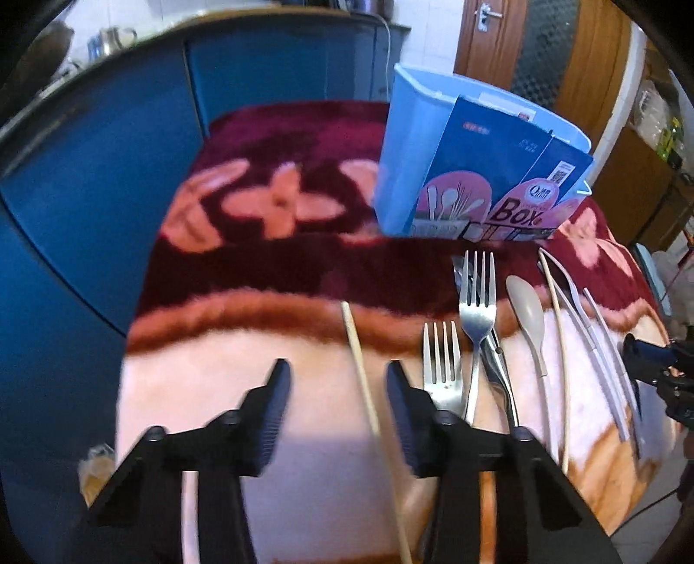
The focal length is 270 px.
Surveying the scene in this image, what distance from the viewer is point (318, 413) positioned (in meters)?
0.123

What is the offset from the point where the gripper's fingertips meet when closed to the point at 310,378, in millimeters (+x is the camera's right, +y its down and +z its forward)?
(-15, 7, 2)

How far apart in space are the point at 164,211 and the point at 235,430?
0.509 meters

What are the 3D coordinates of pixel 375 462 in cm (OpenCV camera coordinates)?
(1.7, 8.0, 11.1)

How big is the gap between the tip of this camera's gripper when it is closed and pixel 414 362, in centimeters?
4.0

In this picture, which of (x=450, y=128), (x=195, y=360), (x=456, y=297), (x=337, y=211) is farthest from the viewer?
(x=337, y=211)

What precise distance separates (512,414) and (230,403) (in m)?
0.152

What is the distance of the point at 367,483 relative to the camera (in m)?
0.105

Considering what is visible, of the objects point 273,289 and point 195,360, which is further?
point 273,289

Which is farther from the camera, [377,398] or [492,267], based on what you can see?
[492,267]

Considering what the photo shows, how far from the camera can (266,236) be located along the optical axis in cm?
20.4

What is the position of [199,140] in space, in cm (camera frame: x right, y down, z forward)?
(-27.9, -30.8, 40.8)

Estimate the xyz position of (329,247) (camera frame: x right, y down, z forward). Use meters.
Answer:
(-0.008, -0.033, 0.177)

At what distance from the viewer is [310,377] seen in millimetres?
132

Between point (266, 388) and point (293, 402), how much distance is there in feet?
0.111

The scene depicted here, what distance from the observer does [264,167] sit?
0.766 ft

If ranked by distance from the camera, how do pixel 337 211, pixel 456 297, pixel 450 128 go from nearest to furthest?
pixel 450 128 < pixel 456 297 < pixel 337 211

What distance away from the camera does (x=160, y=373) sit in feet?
0.422

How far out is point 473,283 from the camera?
0.513 feet

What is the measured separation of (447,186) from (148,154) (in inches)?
18.45

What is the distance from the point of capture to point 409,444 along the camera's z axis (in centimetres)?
7.4

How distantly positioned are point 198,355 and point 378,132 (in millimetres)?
308

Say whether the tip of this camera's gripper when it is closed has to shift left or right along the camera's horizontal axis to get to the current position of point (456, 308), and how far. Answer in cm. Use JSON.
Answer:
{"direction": "right", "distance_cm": 7.0}

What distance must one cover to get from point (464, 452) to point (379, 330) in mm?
90

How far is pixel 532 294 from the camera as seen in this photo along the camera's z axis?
156 millimetres

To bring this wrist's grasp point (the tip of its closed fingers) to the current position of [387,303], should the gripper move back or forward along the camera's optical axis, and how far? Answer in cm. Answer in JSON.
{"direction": "forward", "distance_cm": 2.3}
